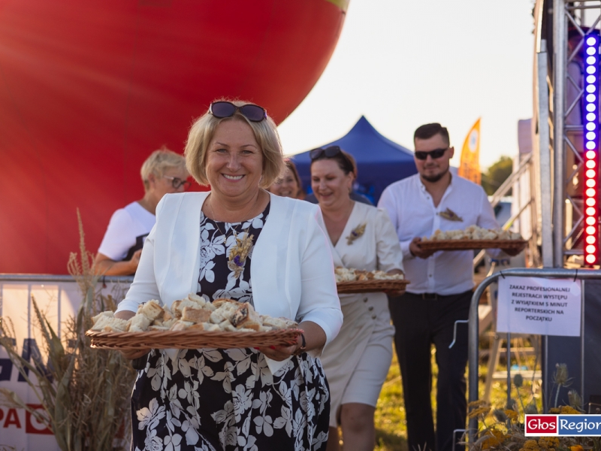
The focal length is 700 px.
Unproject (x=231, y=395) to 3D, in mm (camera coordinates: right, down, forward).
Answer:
(-238, 590, 2410)

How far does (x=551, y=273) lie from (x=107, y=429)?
8.70 feet

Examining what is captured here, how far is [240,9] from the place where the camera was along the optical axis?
19.2ft

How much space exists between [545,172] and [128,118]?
368 cm

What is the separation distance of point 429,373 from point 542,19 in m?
2.63

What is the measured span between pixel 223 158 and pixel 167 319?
65 cm

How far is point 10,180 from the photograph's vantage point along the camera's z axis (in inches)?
250

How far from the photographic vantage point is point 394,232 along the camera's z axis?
182 inches

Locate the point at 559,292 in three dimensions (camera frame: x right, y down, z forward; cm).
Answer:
(127, 33, 344)

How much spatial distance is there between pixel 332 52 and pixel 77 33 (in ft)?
8.46

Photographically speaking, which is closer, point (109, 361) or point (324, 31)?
point (109, 361)

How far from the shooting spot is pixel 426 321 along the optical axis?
509 cm

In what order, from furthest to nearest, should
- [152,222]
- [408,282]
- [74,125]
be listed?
[74,125] > [152,222] > [408,282]

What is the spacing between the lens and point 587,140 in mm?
4079

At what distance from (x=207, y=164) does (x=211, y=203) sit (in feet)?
0.53

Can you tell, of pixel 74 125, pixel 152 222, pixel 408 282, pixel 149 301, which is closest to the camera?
pixel 149 301

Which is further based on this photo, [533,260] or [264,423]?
[533,260]

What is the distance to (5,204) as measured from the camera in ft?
21.1

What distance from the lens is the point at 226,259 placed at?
2.50m

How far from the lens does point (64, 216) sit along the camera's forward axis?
20.8ft

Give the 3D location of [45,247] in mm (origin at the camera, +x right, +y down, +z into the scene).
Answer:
(-2354, 205, 6399)

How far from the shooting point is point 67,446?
4.05 metres

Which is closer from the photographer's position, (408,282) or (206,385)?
(206,385)
